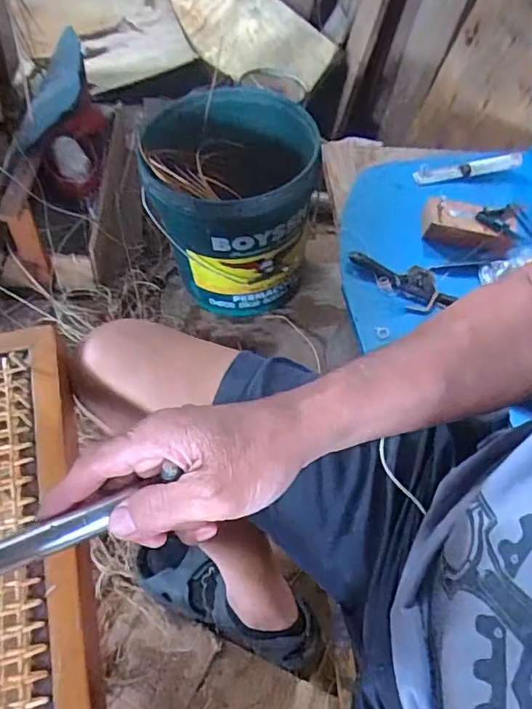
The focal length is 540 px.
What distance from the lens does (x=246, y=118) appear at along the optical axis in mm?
984

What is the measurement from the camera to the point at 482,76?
1.026 metres

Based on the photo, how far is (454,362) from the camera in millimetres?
346

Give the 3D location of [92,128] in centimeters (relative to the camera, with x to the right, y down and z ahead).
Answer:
(-46.5, -60.5, 143.6)

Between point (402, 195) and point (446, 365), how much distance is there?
512 mm

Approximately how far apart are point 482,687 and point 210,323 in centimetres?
86.5

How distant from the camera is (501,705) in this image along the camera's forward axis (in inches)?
10.29

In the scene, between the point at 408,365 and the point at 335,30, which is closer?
the point at 408,365

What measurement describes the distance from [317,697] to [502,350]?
2.100 ft

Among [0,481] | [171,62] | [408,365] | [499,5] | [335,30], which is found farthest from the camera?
[171,62]

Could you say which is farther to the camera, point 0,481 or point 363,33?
point 363,33

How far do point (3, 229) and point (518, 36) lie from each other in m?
1.003

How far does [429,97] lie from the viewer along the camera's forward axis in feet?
3.664

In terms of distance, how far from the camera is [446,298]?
2.397ft

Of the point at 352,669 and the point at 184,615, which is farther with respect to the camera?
the point at 184,615

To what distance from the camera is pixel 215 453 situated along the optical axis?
0.934ft

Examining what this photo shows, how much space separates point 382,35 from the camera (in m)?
1.221

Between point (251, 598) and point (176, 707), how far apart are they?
200 mm

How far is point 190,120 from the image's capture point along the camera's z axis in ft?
3.233

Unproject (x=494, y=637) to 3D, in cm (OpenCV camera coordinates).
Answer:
(12.0, 14.8, 28.0)

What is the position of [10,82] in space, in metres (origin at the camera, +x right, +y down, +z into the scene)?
(-0.589, -0.628, 1.234)

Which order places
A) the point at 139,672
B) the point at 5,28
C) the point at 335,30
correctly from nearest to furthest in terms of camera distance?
the point at 139,672, the point at 5,28, the point at 335,30

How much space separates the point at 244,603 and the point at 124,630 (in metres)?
0.213
